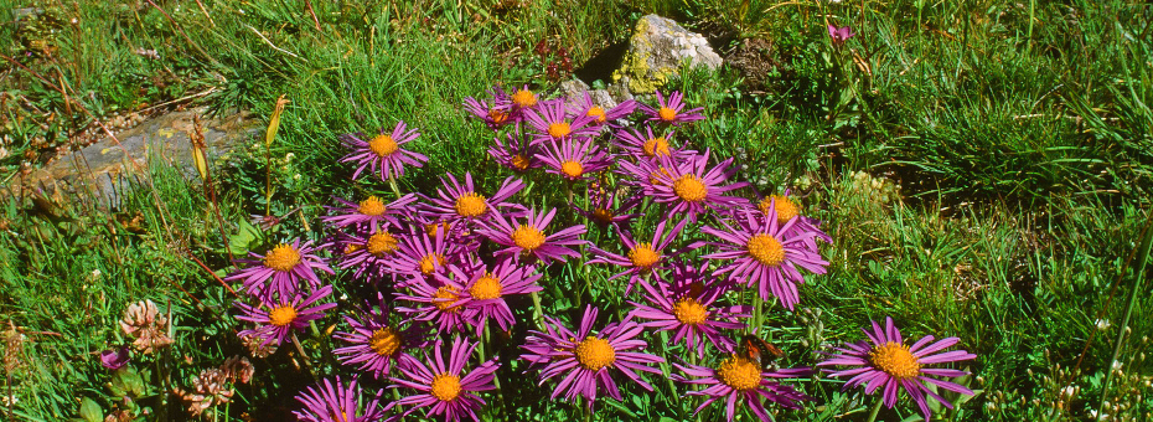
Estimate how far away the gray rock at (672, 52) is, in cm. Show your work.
Edges: (637, 22), (722, 64)
Actual size ≈ 6.4 cm
Apparent size = sqrt((722 - 637)^2 + (64 - 22)^2) = 95 px
Focal length ≈ 1160 px
Distance = focal length * actual size / apparent size = 1160 * 6.4 / 95 = 78.1 cm
